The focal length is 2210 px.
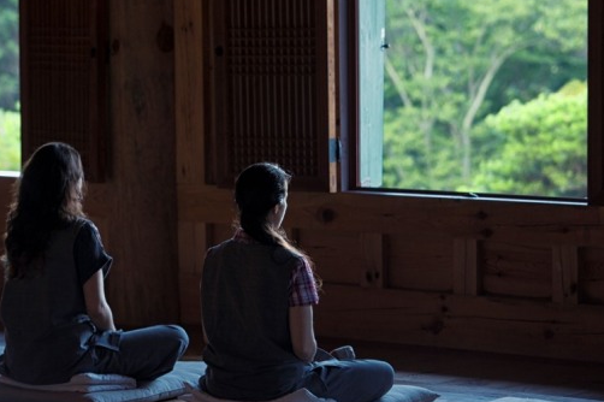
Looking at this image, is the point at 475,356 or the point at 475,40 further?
the point at 475,40

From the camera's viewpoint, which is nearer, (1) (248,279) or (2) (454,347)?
(1) (248,279)

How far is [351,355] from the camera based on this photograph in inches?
296

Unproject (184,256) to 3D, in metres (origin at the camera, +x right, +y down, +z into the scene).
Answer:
(-0.54, 0.26, 10.23)

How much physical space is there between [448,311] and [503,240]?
1.46ft

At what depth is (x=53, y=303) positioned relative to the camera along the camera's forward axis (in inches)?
297

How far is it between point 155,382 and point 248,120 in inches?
80.1

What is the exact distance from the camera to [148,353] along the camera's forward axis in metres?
7.88

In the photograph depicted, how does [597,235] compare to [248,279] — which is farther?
[597,235]

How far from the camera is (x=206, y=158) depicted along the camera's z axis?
1005 centimetres

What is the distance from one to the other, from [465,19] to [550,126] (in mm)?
1801

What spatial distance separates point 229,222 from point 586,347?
193 cm

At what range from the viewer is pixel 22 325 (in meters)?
7.62

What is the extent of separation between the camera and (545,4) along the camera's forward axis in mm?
20770

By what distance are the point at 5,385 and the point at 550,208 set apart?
7.76ft

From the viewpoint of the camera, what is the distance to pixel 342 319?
9683 mm

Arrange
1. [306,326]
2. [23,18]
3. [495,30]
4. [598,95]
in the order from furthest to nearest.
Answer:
[495,30] → [23,18] → [598,95] → [306,326]

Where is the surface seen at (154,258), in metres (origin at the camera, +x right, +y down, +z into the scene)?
(-0.67, 0.26, 10.10)

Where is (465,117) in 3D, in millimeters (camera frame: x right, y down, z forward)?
(1567, -804, 21281)

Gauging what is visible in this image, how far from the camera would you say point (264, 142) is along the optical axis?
965 cm

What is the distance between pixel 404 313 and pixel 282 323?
2581mm

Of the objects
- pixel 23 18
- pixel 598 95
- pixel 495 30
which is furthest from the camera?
pixel 495 30

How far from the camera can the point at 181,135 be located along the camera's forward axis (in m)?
10.1
